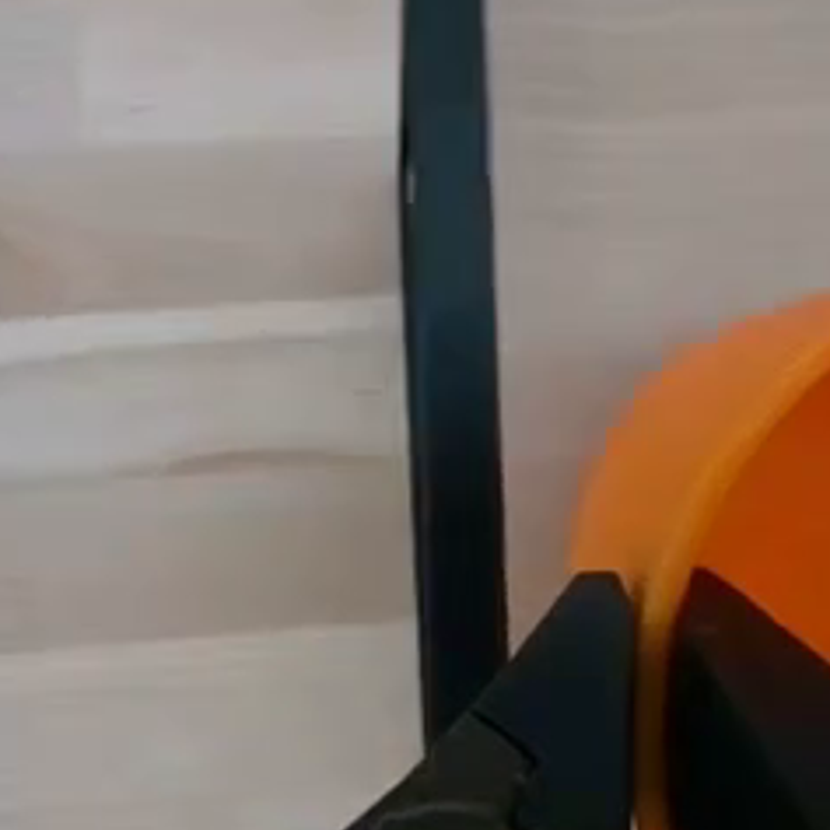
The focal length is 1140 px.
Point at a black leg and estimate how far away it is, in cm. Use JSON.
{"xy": [446, 274], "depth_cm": 15.2}
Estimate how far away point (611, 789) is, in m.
0.064
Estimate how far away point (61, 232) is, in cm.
31.6
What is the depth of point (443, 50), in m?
0.153
